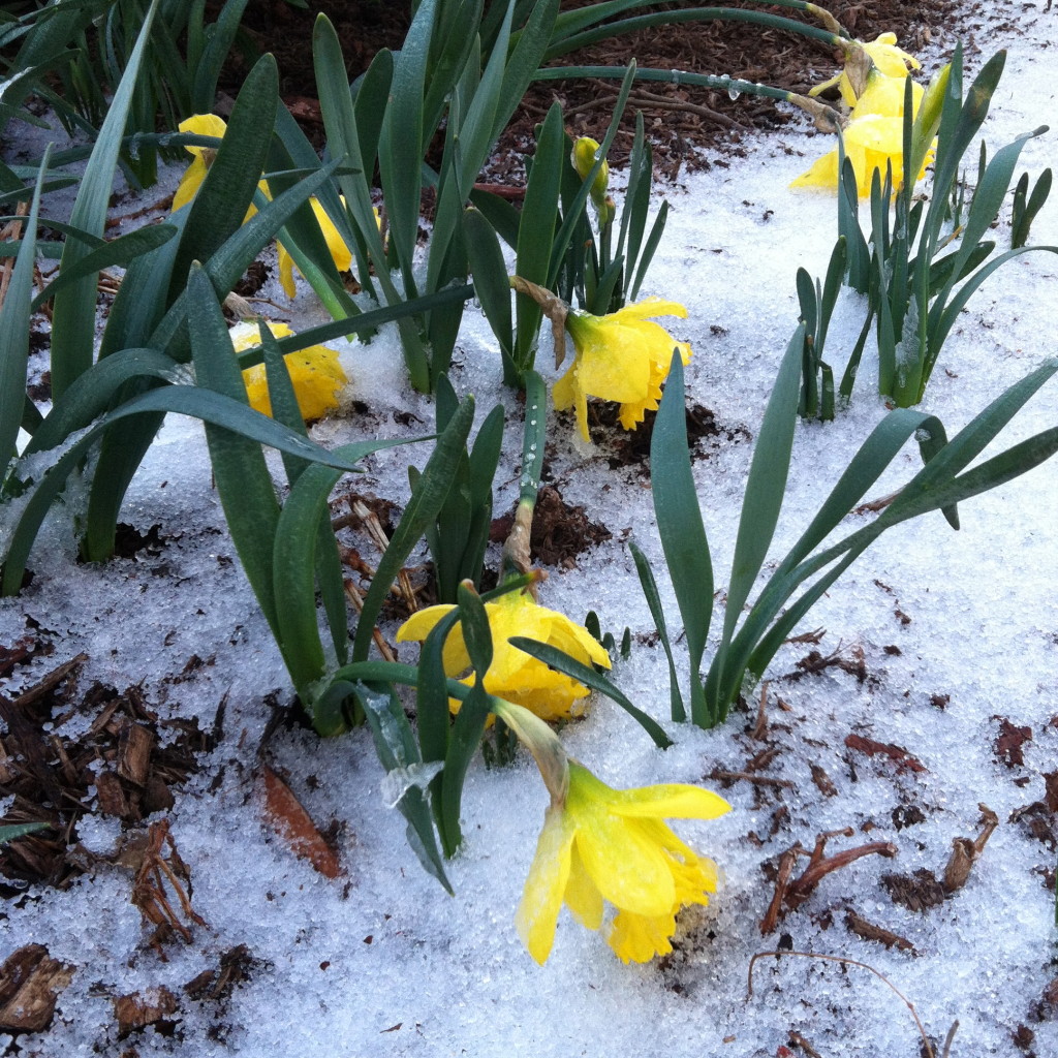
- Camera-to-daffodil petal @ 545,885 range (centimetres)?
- 53.3 centimetres.
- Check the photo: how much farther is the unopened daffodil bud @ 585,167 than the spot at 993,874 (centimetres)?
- 20.1 centimetres.
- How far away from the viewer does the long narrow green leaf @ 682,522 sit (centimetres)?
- 61.0 centimetres.
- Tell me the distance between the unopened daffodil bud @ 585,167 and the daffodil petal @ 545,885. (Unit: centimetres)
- 41.9 centimetres.
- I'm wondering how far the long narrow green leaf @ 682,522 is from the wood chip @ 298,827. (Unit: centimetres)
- 19.6 centimetres.
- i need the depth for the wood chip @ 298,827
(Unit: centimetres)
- 62.6 centimetres.
